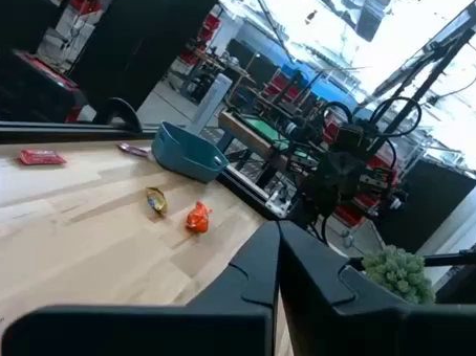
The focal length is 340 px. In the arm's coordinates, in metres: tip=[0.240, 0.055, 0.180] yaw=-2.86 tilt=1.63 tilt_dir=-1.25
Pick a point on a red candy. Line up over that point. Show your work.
Red candy: at (31, 156)
Going straight down, the gripper lands: below the image
Offset right in the image ≈ -0.206 m
Offset up in the image ≈ 0.297 m
Image right, in the arm's axes = (cos(yaw), sin(yaw)) = (cos(-2.86), sin(-2.86)) = (-0.961, -0.278)
Image up, in the arm's axes = (-sin(yaw), cos(yaw)) = (0.278, -0.961)
Move = offset right · image right + offset up · image up = -0.206 · (-0.961, -0.278) + 0.297 · (0.278, -0.961) = (0.281, -0.228) m
Target = tip + move = (0.240, 0.055) + (0.281, -0.228) = (0.521, -0.173) m
Distance to move = √(0.281² + (-0.228)²) = 0.362 m
Lined up before moving (within 0.02 m)? 0.362 ≥ 0.02, so no
